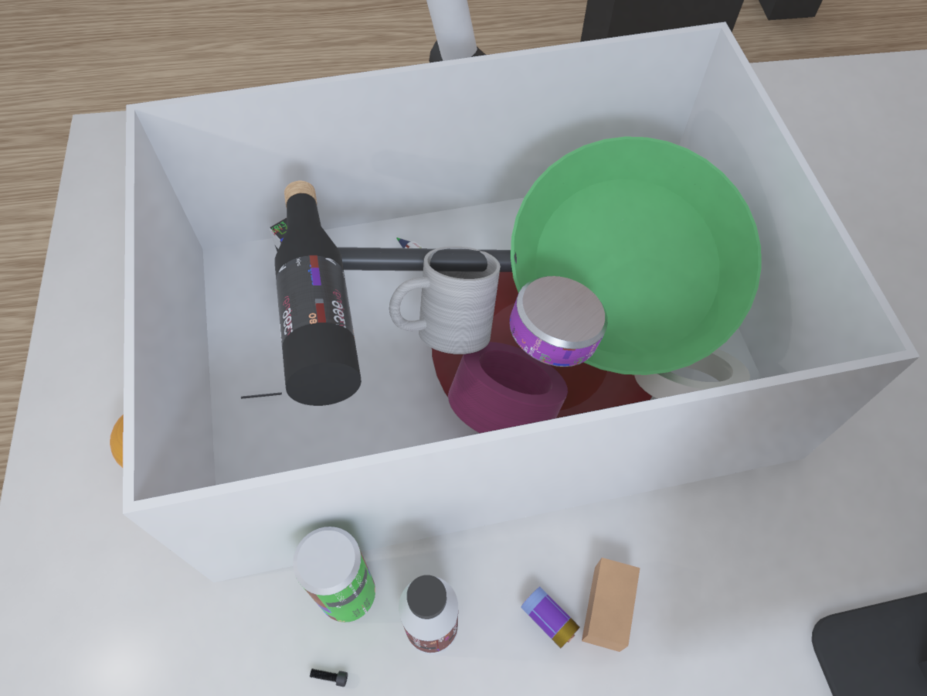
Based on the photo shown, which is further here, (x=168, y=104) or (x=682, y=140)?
(x=682, y=140)

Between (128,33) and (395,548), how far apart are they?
186.9cm

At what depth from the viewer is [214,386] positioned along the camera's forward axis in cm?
80.0

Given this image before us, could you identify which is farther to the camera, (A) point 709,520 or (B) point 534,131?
(B) point 534,131

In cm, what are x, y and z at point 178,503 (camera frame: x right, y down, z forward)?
(-19.8, 10.8, 51.6)

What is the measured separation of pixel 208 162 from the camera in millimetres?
774

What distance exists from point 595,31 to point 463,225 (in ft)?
3.59

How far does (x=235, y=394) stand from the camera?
0.80 m

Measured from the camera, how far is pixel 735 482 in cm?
75.6

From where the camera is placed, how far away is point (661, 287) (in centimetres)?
75.2

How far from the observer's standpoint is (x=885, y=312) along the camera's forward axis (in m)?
0.60

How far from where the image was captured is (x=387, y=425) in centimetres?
77.9

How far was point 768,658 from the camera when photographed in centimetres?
67.5

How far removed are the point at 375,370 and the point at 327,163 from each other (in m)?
0.23

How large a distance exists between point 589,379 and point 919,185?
1.732 feet

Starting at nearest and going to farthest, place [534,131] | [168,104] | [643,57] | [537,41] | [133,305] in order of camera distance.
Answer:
1. [133,305]
2. [168,104]
3. [643,57]
4. [534,131]
5. [537,41]

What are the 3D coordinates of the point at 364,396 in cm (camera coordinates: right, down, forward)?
(-10.6, 5.2, 79.5)
